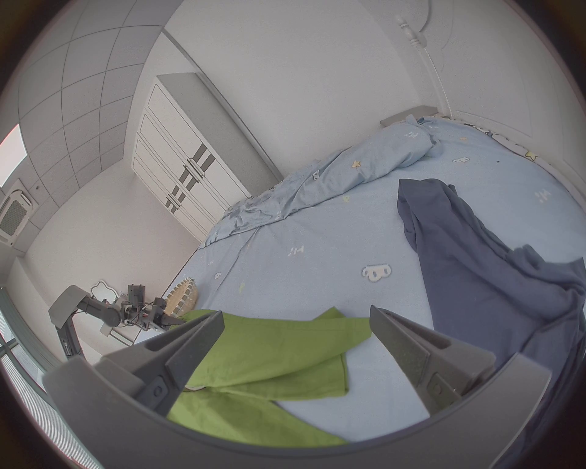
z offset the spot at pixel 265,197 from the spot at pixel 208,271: 216 millimeters
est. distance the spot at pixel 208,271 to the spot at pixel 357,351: 756 millimeters
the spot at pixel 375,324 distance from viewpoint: 78 millimeters
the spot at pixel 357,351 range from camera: 176 millimeters
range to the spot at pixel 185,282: 648 millimeters
